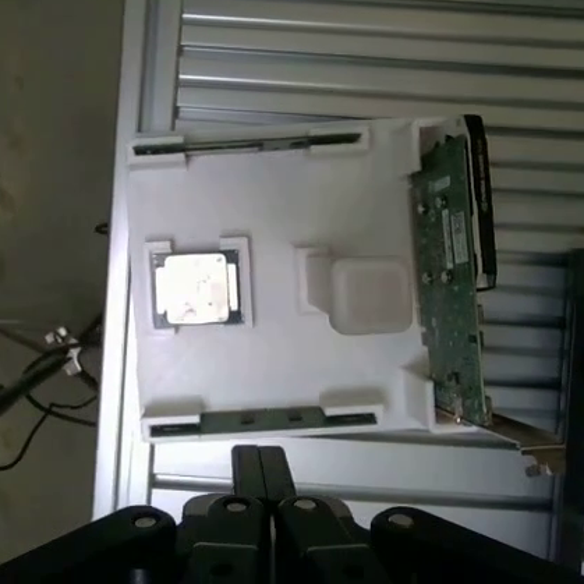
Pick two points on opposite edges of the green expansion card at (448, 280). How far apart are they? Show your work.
Real size ≈ 14.8 cm
Opposite edges: (439, 143), (459, 418)
Apparent size = sqrt((459 - 439)^2 + (418 - 143)^2) = 276 px
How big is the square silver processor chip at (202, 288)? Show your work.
Real size ≈ 5.1 cm
Opposite edges: (154, 291), (237, 287)
Apparent size = sqrt((237 - 154)^2 + (291 - 287)^2) = 83 px
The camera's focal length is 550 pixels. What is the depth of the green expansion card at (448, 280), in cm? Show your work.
Depth = focal length * real size / apparent size = 550 * 14.8 / 276 = 29.5 cm
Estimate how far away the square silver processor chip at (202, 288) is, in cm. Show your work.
Depth = focal length * real size / apparent size = 550 * 5.1 / 83 = 33.8 cm
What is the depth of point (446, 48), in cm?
35.4
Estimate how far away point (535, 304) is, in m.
0.351
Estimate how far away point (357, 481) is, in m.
0.353
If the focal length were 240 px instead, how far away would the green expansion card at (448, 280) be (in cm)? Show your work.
Depth = focal length * real size / apparent size = 240 * 14.8 / 276 = 12.9 cm
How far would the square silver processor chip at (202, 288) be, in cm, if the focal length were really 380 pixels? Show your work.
Depth = focal length * real size / apparent size = 380 * 5.1 / 83 = 23.3 cm
